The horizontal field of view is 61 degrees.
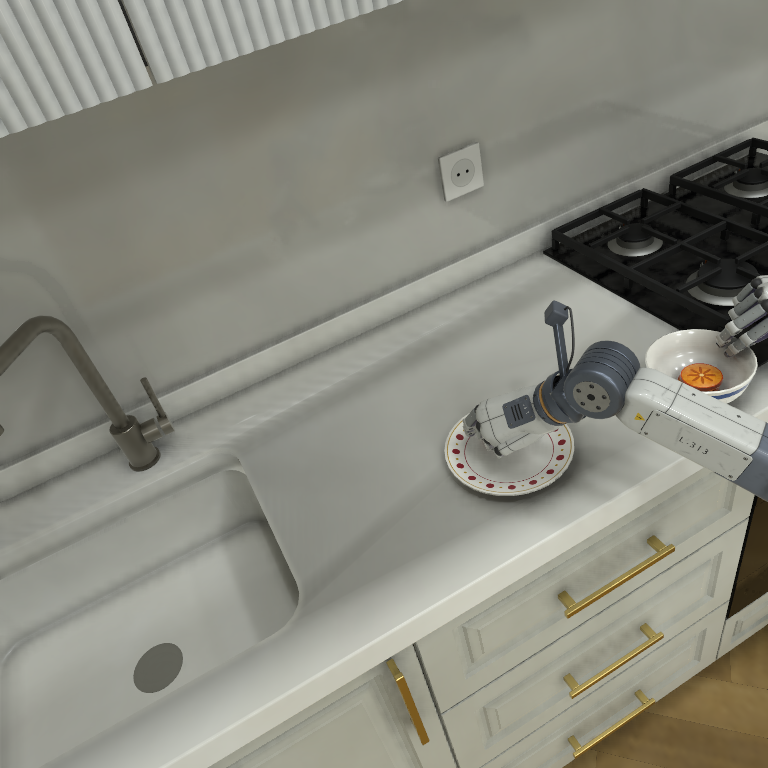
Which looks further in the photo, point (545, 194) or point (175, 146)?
point (545, 194)

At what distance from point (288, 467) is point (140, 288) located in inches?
14.53

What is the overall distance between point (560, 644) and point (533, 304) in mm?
591

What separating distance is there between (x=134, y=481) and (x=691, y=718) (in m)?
1.31

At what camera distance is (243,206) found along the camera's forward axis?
40.68 inches

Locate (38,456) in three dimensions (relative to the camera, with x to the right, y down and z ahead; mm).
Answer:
(-576, 121, 1078)

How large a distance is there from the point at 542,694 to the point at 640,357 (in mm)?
595

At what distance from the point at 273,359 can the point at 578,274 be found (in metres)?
0.61

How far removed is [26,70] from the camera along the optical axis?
1.833ft

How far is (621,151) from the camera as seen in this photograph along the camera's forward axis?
1325mm

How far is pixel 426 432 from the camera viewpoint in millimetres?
1008

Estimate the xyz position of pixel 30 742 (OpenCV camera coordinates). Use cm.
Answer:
(-52.7, 53.4, 96.3)

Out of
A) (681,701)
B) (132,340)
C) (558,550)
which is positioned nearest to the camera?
(558,550)

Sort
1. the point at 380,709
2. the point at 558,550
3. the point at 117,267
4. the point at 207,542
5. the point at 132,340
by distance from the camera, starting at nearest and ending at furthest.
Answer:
the point at 558,550 → the point at 380,709 → the point at 117,267 → the point at 132,340 → the point at 207,542

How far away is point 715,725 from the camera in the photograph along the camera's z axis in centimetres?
143.7

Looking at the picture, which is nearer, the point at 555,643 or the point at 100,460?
the point at 555,643

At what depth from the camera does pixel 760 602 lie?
1376mm

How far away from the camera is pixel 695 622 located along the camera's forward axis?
1267 millimetres

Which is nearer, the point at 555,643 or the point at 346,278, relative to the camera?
the point at 555,643

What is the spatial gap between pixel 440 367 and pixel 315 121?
17.66 inches

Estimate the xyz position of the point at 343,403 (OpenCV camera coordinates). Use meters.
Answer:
(-0.069, 0.033, 1.104)

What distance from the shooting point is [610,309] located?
1.15 metres

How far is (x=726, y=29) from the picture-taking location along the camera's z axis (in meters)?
1.29
